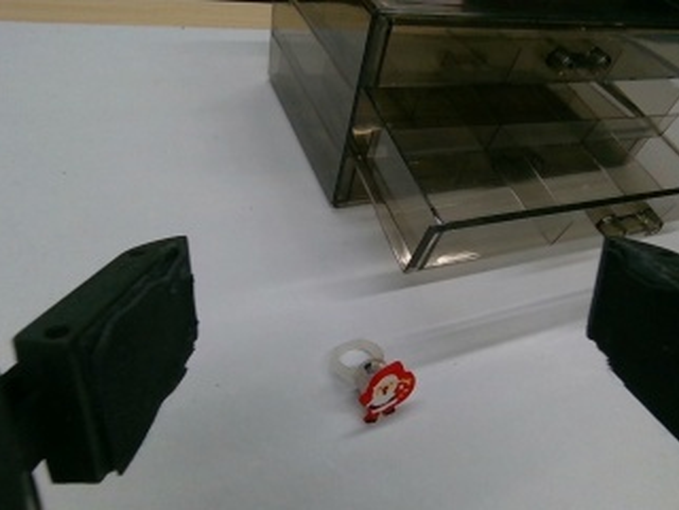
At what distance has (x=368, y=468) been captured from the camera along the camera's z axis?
0.166m

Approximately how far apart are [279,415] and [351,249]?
0.299ft

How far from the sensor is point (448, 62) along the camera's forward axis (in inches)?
7.93

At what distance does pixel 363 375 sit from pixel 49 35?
1.026 feet

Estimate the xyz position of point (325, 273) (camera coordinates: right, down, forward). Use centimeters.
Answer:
(-0.6, 0.9, 22.1)

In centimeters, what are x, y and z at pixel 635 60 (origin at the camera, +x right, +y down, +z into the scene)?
(16.0, -10.5, 24.0)

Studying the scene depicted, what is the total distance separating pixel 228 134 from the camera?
27.8 cm

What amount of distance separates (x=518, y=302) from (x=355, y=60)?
0.457ft

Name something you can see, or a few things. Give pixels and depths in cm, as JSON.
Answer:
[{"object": "lowest drawer", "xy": [561, 209], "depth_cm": 18.8}]

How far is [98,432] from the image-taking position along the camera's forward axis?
65 millimetres

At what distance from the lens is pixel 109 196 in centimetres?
23.1

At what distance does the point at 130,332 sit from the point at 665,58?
0.302 metres

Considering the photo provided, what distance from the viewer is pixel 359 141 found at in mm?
213

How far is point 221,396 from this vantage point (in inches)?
6.91

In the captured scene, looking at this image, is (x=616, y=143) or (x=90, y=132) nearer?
(x=90, y=132)

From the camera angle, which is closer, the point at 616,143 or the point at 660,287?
the point at 660,287

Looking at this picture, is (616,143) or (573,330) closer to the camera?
(573,330)

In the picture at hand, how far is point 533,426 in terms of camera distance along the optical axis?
0.612 feet
